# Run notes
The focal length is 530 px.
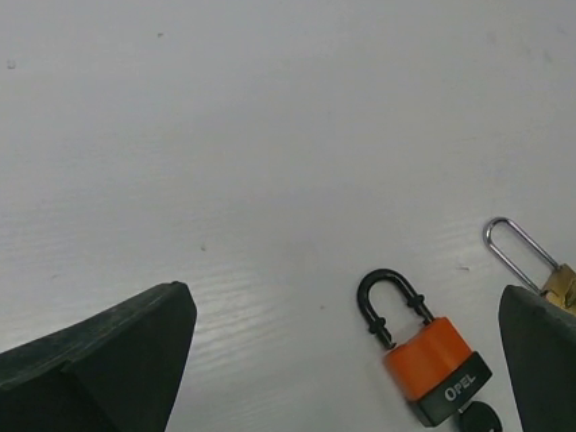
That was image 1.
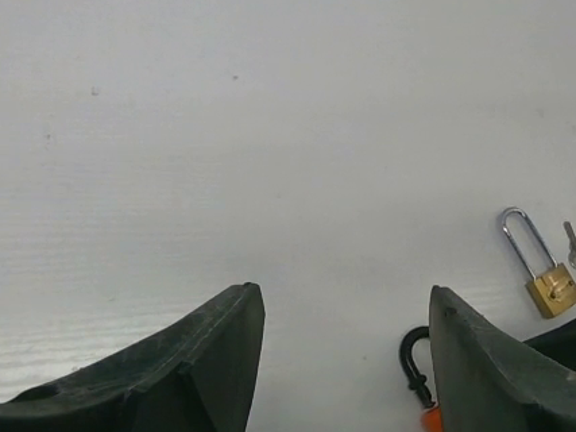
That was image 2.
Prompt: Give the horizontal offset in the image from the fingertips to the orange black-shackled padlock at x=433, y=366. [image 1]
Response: Right 42mm

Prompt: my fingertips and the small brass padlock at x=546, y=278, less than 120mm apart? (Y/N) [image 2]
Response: N

